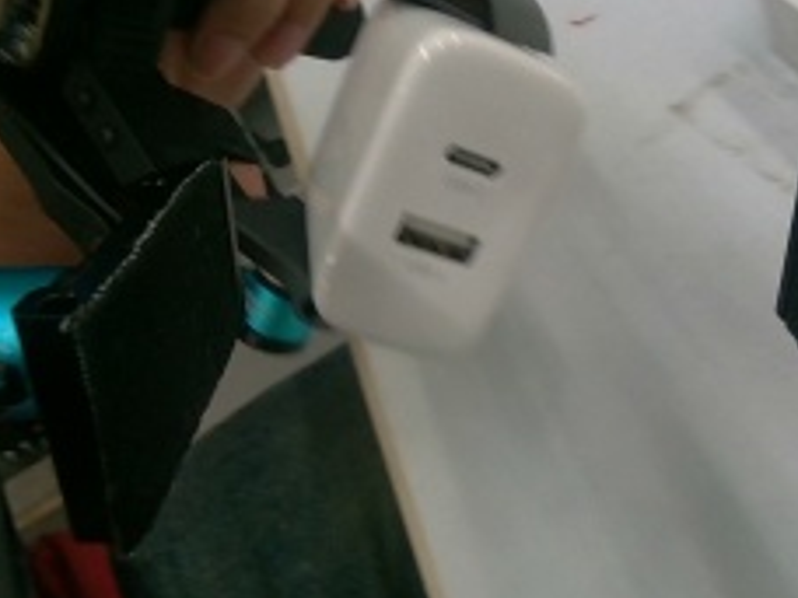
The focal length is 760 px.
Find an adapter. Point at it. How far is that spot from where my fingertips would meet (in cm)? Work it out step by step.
Where the fingertips would meet: at (510, 288), depth: about 11.2 cm
Adapter: at (449, 141), depth: about 10.4 cm
Ahead = object depth - fingertip depth = 10.4 - 11.2 = -0.8 cm
Right of the fingertips: about -0.9 cm
Down from the fingertips: about -2.1 cm
Straight-line distance = sqrt(ahead^2 + right^2 + down^2) = sqrt((-0.8)^2 + (-0.9)^2 + (-2.1)^2) = 2.4 cm
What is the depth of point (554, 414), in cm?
21.3
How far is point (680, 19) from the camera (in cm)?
31.3
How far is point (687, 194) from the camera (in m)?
0.244
